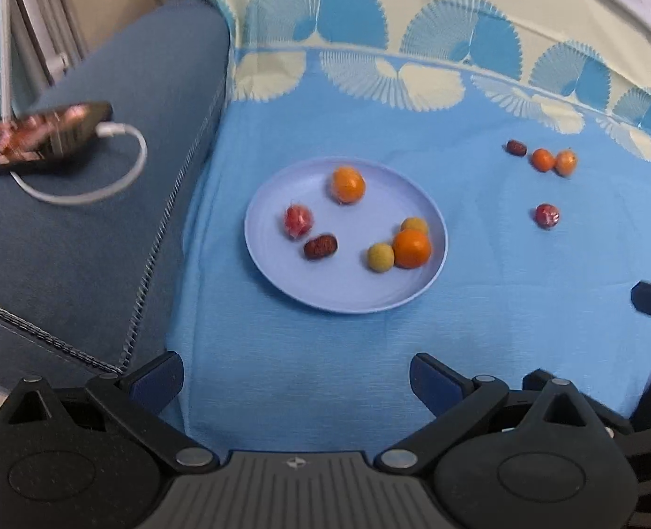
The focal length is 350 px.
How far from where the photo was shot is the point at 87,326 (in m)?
0.185

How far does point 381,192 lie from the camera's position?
386 mm

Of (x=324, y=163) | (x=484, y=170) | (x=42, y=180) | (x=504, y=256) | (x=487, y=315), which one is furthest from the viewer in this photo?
(x=484, y=170)

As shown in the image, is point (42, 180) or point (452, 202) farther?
point (452, 202)

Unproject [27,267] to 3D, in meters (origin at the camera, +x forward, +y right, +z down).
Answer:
(0.156, -0.182, 0.001)

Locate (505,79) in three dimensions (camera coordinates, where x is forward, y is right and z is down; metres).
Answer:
(0.592, 0.388, -0.388)

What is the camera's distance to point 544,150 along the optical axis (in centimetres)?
44.0

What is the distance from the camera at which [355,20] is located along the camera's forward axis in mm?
523

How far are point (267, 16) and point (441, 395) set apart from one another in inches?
24.95

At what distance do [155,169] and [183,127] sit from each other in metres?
0.092

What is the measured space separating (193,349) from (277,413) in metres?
0.086

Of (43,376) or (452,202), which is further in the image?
(452,202)

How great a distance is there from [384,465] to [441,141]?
492 mm

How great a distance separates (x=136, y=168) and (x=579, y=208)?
1.771 feet

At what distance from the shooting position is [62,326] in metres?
0.164

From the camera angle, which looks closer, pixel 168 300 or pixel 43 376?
pixel 43 376

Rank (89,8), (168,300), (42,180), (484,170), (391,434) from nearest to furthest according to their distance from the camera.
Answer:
1. (42,180)
2. (391,434)
3. (168,300)
4. (484,170)
5. (89,8)

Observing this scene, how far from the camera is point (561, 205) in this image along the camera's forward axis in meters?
0.408

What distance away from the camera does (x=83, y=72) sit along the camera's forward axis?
28.0 cm

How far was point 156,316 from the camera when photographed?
0.851 feet

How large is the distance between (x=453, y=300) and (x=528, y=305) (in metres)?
0.090

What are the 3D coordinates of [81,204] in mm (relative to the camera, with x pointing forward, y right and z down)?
(196, -167, -43)

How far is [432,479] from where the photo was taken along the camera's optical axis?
0.179 ft
